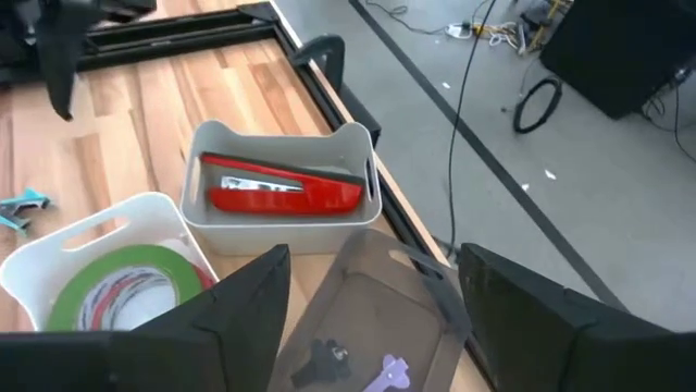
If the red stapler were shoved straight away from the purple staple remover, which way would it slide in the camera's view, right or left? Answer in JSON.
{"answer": "left"}
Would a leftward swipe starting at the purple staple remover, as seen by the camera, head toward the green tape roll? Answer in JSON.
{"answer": "yes"}
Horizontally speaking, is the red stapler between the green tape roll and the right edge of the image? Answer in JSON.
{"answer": "yes"}
